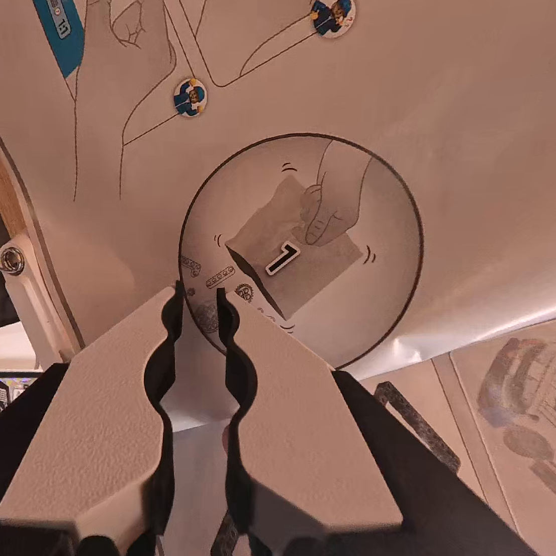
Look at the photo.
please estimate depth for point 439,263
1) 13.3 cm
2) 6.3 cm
1) 13.3 cm
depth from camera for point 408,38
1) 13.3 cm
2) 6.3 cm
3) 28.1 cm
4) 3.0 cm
1) 13.3 cm
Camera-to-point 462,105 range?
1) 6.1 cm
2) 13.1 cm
2) 13.1 cm
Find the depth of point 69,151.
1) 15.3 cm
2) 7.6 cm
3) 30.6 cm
1) 15.3 cm
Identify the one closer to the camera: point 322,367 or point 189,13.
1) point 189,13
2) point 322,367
2) point 322,367
